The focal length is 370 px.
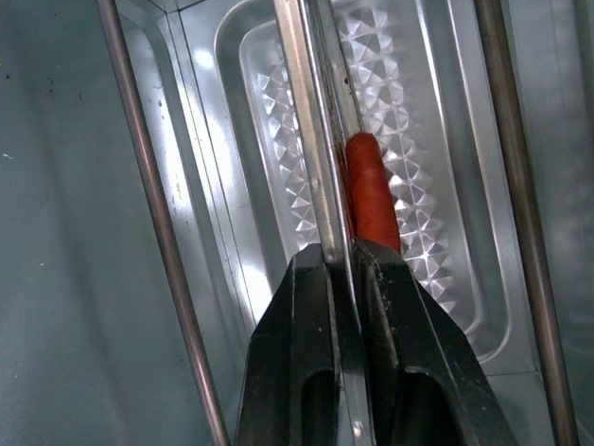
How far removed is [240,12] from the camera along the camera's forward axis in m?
0.220

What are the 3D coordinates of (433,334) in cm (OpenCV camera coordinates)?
(2.3, 1.9, 6.2)

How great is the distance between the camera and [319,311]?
6.5cm

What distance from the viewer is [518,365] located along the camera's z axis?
0.214 m

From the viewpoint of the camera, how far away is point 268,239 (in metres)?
0.240

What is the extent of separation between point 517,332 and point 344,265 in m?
0.187

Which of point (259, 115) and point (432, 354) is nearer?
point (432, 354)

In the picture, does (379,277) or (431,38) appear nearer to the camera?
(379,277)

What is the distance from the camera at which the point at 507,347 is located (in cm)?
21.5

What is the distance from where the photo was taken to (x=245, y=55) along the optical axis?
0.758 feet

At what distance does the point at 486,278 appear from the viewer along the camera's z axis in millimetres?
211

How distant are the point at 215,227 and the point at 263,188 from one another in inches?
1.64

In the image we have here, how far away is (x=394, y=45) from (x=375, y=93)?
0.026 meters

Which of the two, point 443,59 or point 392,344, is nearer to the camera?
point 392,344

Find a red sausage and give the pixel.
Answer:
[371,192]

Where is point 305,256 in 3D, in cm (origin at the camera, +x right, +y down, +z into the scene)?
(0.2, 0.7, 8.3)

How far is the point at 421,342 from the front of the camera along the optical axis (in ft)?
0.199

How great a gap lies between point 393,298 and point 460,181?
16.3 cm

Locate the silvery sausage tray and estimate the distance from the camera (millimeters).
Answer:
(430, 140), 208 millimeters
